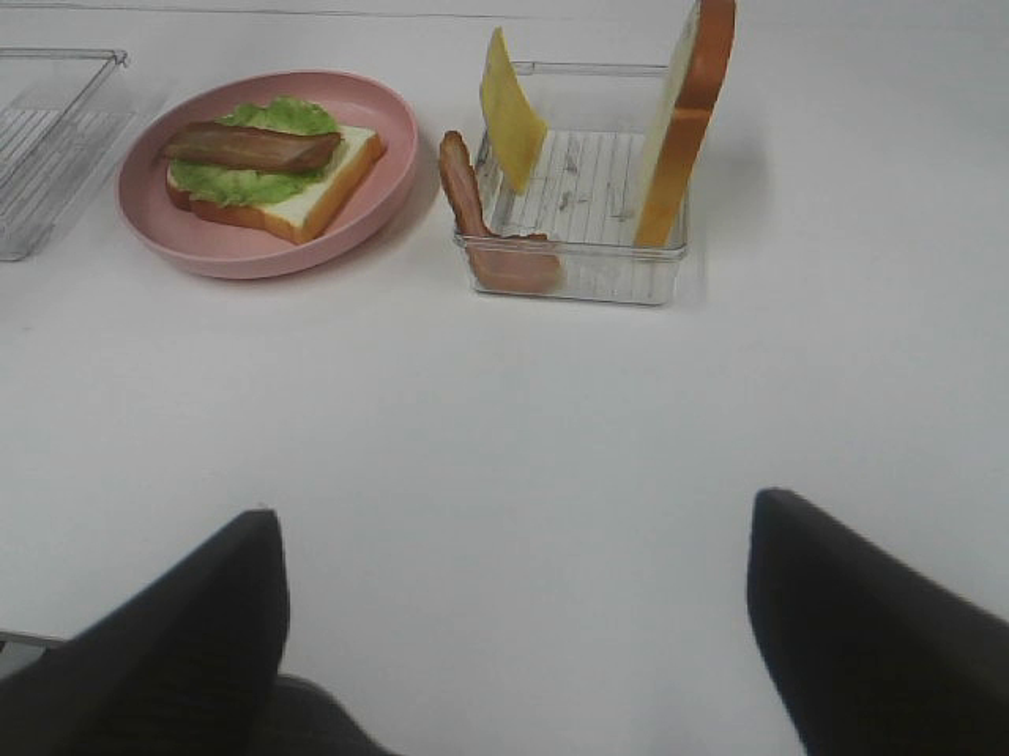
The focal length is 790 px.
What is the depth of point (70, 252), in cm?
53.2
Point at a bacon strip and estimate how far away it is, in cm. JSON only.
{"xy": [205, 140], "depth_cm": 55.2}
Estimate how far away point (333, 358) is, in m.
0.457
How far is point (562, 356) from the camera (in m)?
0.447
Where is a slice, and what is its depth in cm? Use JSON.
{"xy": [295, 219], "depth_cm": 50.2}
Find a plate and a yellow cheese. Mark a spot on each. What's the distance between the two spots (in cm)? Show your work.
Plate: at (205, 248), depth ~ 51.7 cm
Yellow cheese: at (516, 133), depth ~ 54.3 cm
Gap in the image plane ~ 21.9 cm
Depth gap = 54.3 - 51.7 = 2.6 cm
Total distance = sqrt(gap in the image plane**2 + depth gap**2) = sqrt(21.9**2 + 2.6**2) = 22.1 cm
